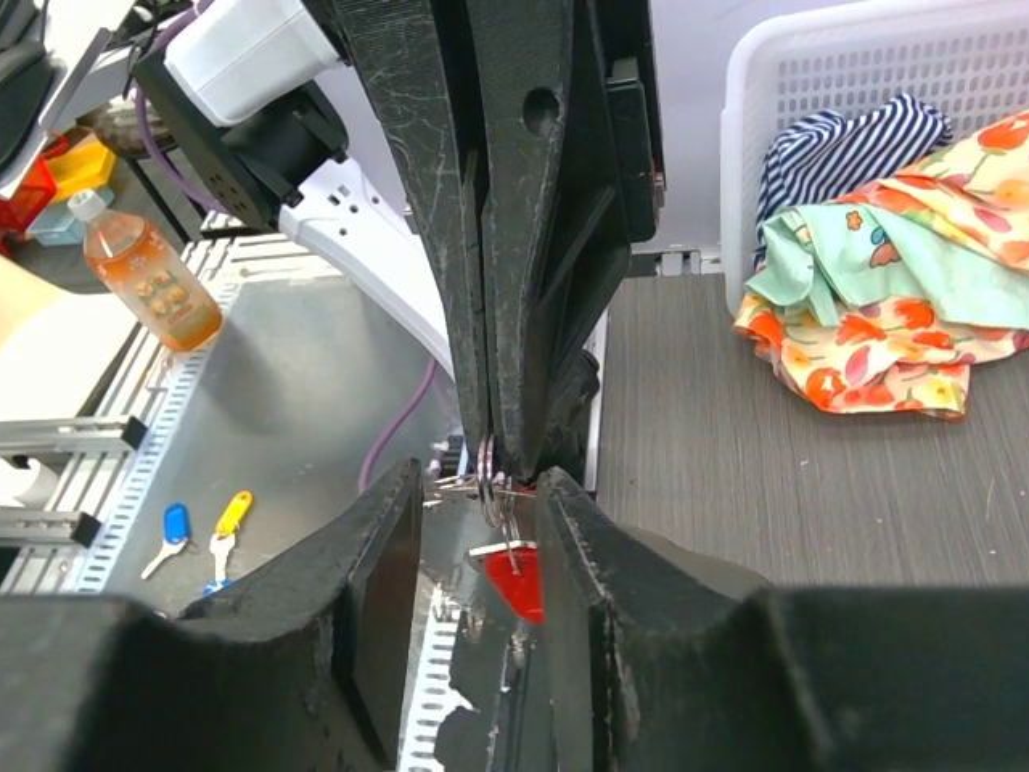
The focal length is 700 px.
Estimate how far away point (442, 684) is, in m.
0.532
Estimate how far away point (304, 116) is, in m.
0.472
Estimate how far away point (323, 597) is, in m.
0.076
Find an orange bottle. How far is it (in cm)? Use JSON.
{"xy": [135, 264], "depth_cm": 72.0}
